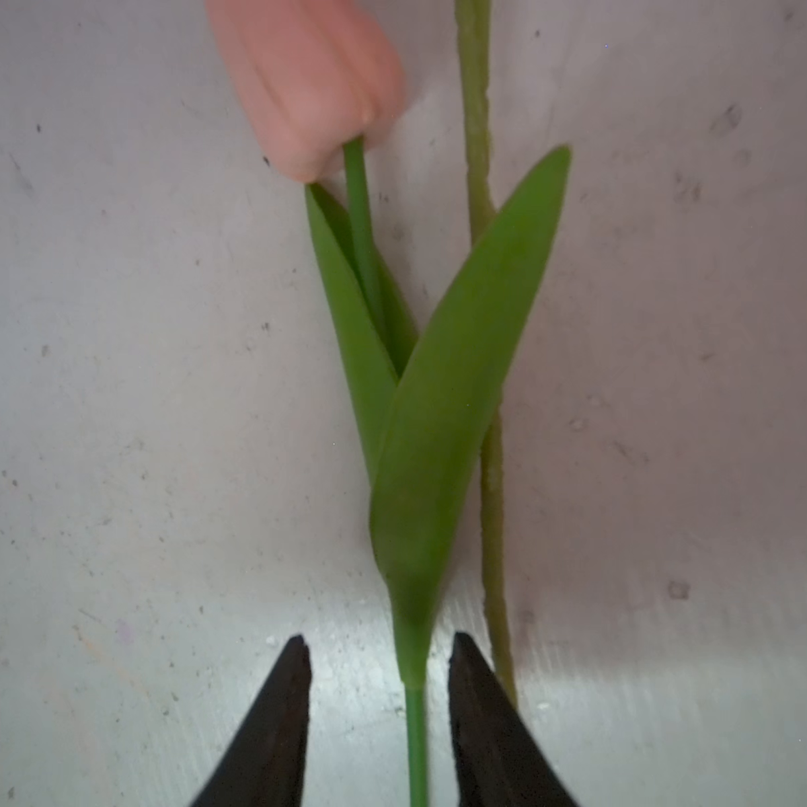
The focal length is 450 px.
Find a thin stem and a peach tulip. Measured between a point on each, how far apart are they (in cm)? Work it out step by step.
Thin stem: pixel (358, 200), depth ≈ 10.3 cm
Peach tulip: pixel (313, 65), depth ≈ 9.0 cm
Offset across the image ≈ 2.2 cm
Depth offset = 10.3 - 9.0 = 1.3 cm
Straight-line distance = √(offset across the image² + depth offset²) = √(2.2² + 1.3²) = 2.6 cm
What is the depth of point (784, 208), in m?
0.097
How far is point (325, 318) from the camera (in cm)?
12.1
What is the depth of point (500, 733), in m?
0.071
